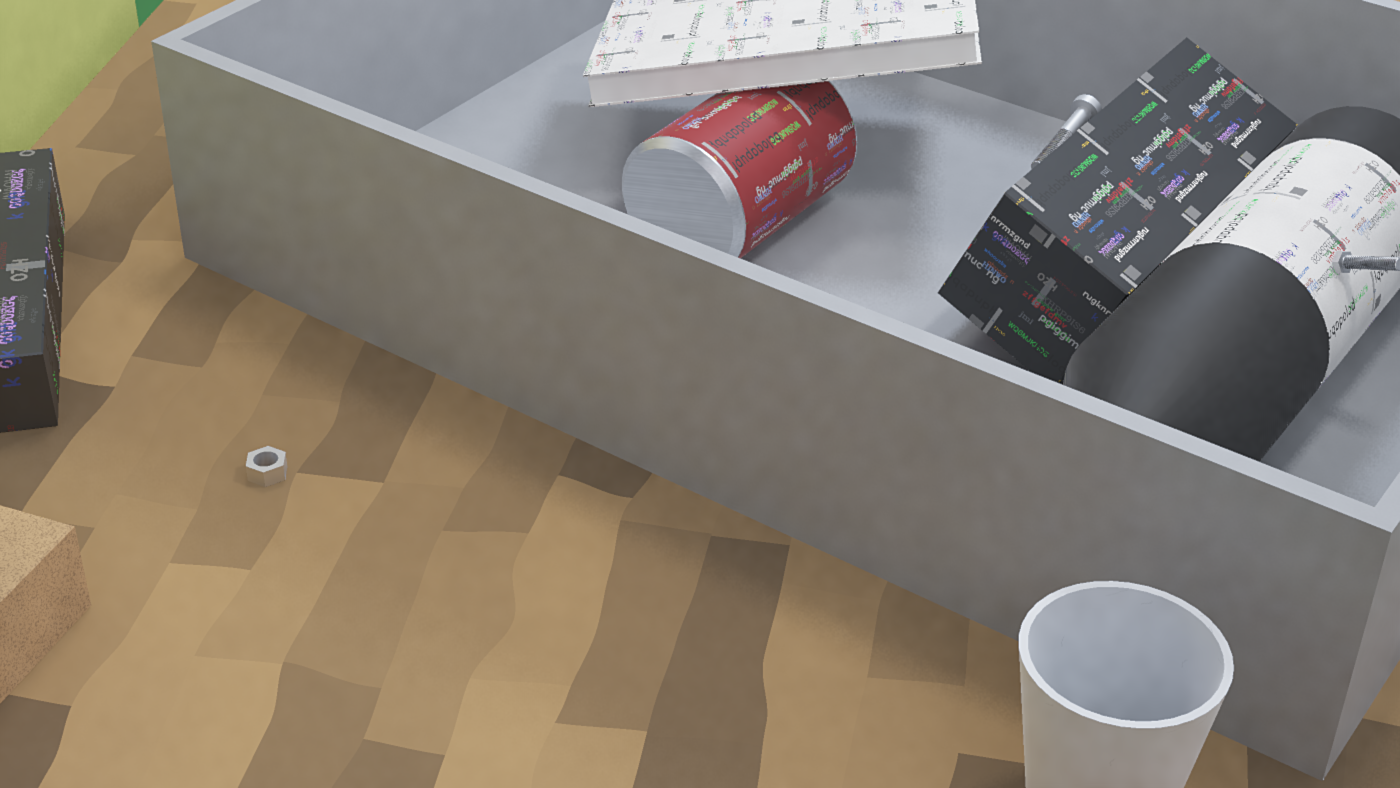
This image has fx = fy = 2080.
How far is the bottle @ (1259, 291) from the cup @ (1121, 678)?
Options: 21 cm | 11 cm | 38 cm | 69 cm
21 cm
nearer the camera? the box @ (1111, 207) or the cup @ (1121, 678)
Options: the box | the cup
the cup
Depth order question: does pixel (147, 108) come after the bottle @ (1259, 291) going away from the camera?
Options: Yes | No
Yes
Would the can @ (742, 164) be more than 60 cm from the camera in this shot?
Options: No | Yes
Yes
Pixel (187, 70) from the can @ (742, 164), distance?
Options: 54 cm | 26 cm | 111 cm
26 cm
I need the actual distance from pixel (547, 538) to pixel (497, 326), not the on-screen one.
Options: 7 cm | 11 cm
11 cm
